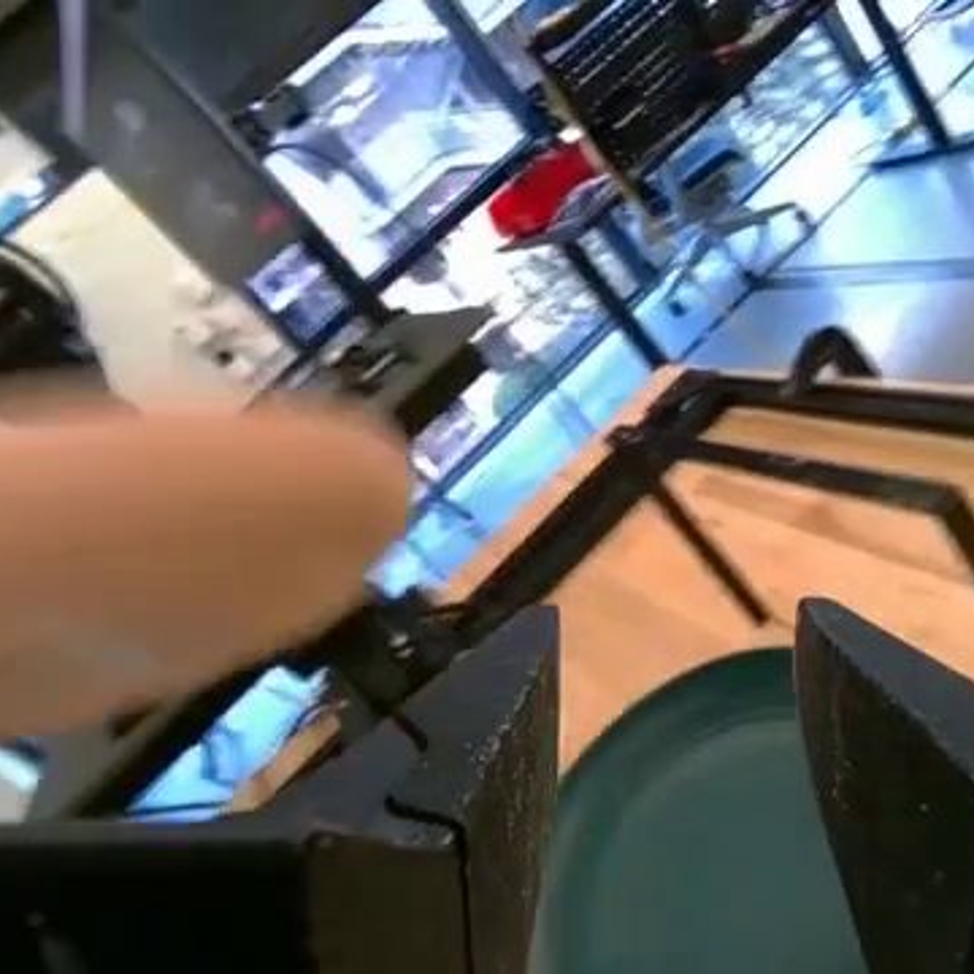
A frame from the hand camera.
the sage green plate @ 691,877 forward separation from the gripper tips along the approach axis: 7.2 in.
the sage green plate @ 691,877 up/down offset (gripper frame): Down by 8.6 in.
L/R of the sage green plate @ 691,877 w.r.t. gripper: Right.
